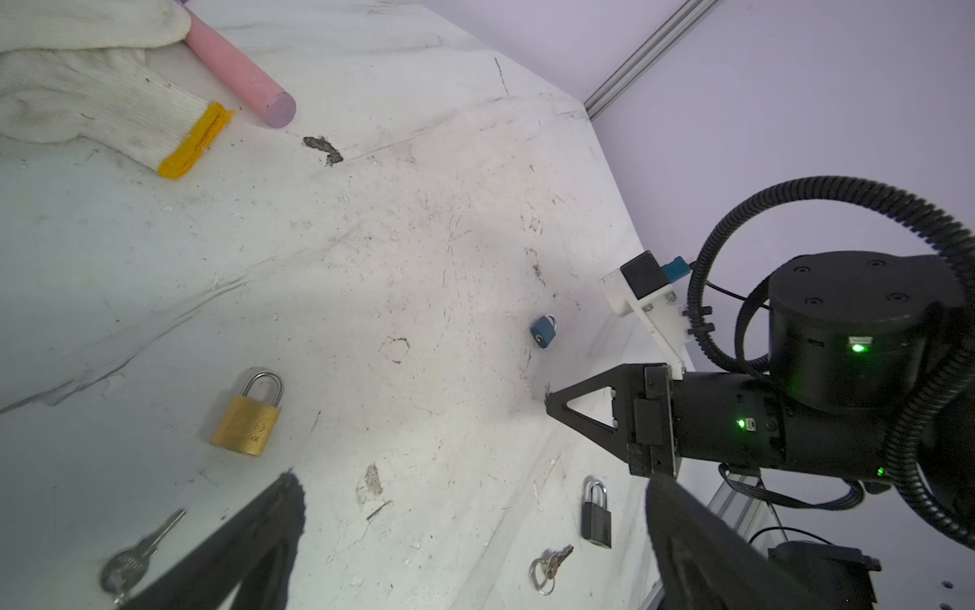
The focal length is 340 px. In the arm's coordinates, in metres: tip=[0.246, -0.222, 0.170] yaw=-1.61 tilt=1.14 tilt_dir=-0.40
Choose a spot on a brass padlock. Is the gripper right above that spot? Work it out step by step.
Brass padlock: at (248, 420)
Going straight down, the gripper lands at: (314, 513)
Gap right in the picture ≈ -0.047 m
Gap up in the picture ≈ 0.040 m
Picture right, in the arm's axes = (cos(yaw), sin(yaw)) = (cos(-1.61), sin(-1.61)) = (-0.039, -0.999)
Picture up, in the arm's axes = (-sin(yaw), cos(yaw)) = (0.999, -0.039)
Move = gap right × picture right + gap up × picture up = -0.047 × (-0.039, -0.999) + 0.040 × (0.999, -0.039) = (0.042, 0.045) m
Goal = tip + move = (0.246, -0.222) + (0.042, 0.045) = (0.288, -0.177) m
Length of the move = √(0.042² + 0.045²) = 0.062 m
Lined up (within 0.02 m)? 0.062 ≥ 0.02, so no
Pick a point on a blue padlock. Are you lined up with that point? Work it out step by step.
Blue padlock: at (543, 329)
Going straight down, the gripper lands at: (314, 513)
Gap right in the picture ≈ 0.193 m
Gap up in the picture ≈ 0.161 m
Picture right, in the arm's axes = (cos(yaw), sin(yaw)) = (cos(-1.61), sin(-1.61)) = (-0.039, -0.999)
Picture up, in the arm's axes = (-sin(yaw), cos(yaw)) = (0.999, -0.039)
Move = gap right × picture right + gap up × picture up = 0.193 × (-0.039, -0.999) + 0.161 × (0.999, -0.039) = (0.153, -0.199) m
Goal = tip + move = (0.246, -0.222) + (0.153, -0.199) = (0.399, -0.421) m
Length of the move = √(0.153² + (-0.199)²) = 0.251 m
Lined up (within 0.02 m)? 0.251 ≥ 0.02, so no
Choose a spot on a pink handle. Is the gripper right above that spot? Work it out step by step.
Pink handle: at (262, 94)
Going straight down, the gripper lands at: (314, 513)
Gap right in the picture ≈ -0.100 m
Gap up in the picture ≈ 0.228 m
Picture right, in the arm's axes = (cos(yaw), sin(yaw)) = (cos(-1.61), sin(-1.61)) = (-0.039, -0.999)
Picture up, in the arm's axes = (-sin(yaw), cos(yaw)) = (0.999, -0.039)
Move = gap right × picture right + gap up × picture up = -0.100 × (-0.039, -0.999) + 0.228 × (0.999, -0.039) = (0.232, 0.091) m
Goal = tip + move = (0.246, -0.222) + (0.232, 0.091) = (0.478, -0.131) m
Length of the move = √(0.232² + 0.091²) = 0.249 m
Lined up (within 0.02 m)? 0.249 ≥ 0.02, so no
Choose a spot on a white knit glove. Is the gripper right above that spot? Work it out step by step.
White knit glove: at (177, 128)
Going straight down, the gripper lands at: (314, 513)
Gap right in the picture ≈ -0.134 m
Gap up in the picture ≈ 0.196 m
Picture right, in the arm's axes = (cos(yaw), sin(yaw)) = (cos(-1.61), sin(-1.61)) = (-0.039, -0.999)
Picture up, in the arm's axes = (-sin(yaw), cos(yaw)) = (0.999, -0.039)
Move = gap right × picture right + gap up × picture up = -0.134 × (-0.039, -0.999) + 0.196 × (0.999, -0.039) = (0.201, 0.126) m
Goal = tip + move = (0.246, -0.222) + (0.201, 0.126) = (0.447, -0.096) m
Length of the move = √(0.201² + 0.126²) = 0.237 m
Lined up (within 0.02 m)? 0.237 ≥ 0.02, so no
